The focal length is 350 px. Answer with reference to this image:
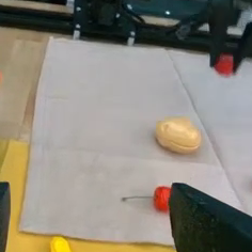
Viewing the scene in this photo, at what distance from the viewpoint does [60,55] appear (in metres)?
0.59

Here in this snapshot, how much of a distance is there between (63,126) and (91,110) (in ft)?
0.19

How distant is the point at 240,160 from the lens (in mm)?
457

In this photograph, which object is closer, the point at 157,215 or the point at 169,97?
the point at 157,215

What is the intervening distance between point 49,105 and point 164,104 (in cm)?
17.3

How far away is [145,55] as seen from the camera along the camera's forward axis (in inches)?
26.29

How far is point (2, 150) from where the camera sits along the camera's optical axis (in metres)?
0.37

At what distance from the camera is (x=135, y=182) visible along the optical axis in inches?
14.81

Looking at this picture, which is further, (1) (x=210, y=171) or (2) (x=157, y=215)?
(1) (x=210, y=171)

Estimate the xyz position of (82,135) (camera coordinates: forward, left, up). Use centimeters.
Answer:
(42.5, 5.4, -1.1)

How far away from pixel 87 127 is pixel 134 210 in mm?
136

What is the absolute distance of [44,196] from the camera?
1.081 feet

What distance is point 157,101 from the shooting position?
53.3cm

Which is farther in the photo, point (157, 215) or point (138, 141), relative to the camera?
point (138, 141)

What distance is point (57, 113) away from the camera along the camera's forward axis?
0.45m

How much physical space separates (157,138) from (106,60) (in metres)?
0.23

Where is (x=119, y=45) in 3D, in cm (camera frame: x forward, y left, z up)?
(67.7, 1.6, 15.4)
